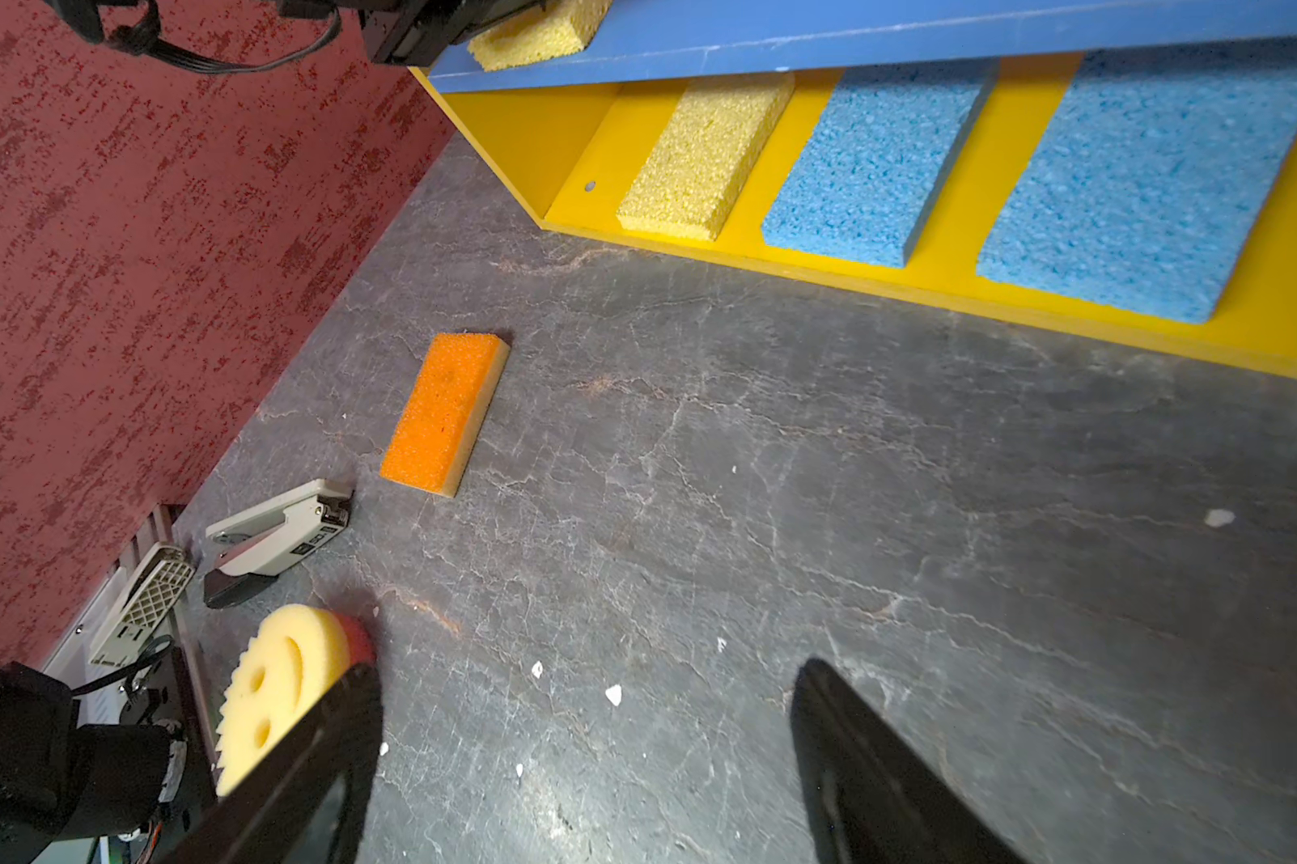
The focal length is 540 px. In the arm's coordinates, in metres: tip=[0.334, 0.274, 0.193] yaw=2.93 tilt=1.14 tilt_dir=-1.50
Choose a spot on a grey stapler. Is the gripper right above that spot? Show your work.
Grey stapler: at (279, 532)
Going straight down, the gripper lands at: (807, 753)
Offset right in the image ≈ -0.363 m
Offset up in the image ≈ 0.144 m
Image right, in the arm's axes = (cos(yaw), sin(yaw)) = (cos(2.93), sin(2.93)) = (-0.978, 0.210)
Image up, in the arm's axes = (-sin(yaw), cos(yaw)) = (-0.210, -0.978)
Move = offset right * image right + offset up * image up = -0.363 * (-0.978, 0.210) + 0.144 * (-0.210, -0.978) = (0.325, -0.217) m
Goal = tip + move = (0.334, 0.274) + (0.325, -0.217) = (0.659, 0.057) m
Distance to move = sqrt(0.325^2 + (-0.217)^2) = 0.391 m
Lined up (within 0.02 m)? 0.391 >= 0.02, so no
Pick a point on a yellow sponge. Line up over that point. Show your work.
Yellow sponge: at (708, 154)
Going straight down, the gripper lands at: (807, 753)
Offset right in the image ≈ 0.017 m (measured parallel to the ground, though from here the point appears left of the landing spot)
Offset up in the image ≈ 0.311 m
Image right, in the arm's axes = (cos(yaw), sin(yaw)) = (cos(2.93), sin(2.93)) = (-0.978, 0.210)
Image up, in the arm's axes = (-sin(yaw), cos(yaw)) = (-0.210, -0.978)
Move = offset right * image right + offset up * image up = 0.017 * (-0.978, 0.210) + 0.311 * (-0.210, -0.978) = (-0.082, -0.301) m
Goal = tip + move = (0.334, 0.274) + (-0.082, -0.301) = (0.252, -0.027) m
Distance to move = sqrt((-0.082)^2 + (-0.301)^2) = 0.312 m
Lined up before moving (within 0.02 m)? 0.312 >= 0.02, so no
